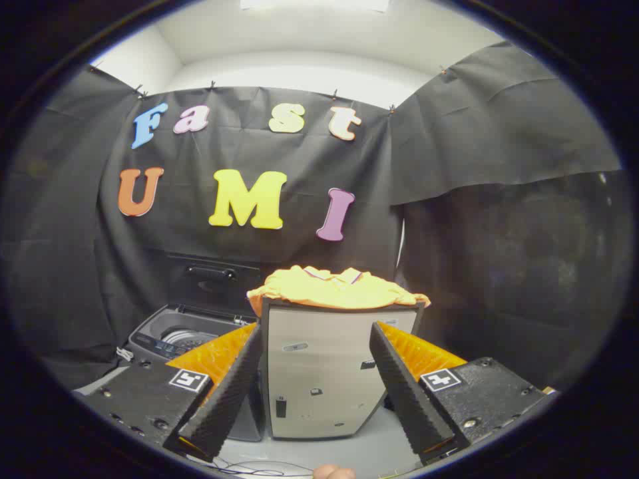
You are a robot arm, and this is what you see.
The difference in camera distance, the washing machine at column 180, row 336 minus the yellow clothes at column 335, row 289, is 8.0 centimetres.
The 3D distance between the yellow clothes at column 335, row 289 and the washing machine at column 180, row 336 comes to 62.6 centimetres.
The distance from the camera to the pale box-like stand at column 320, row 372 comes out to 46.6 centimetres.
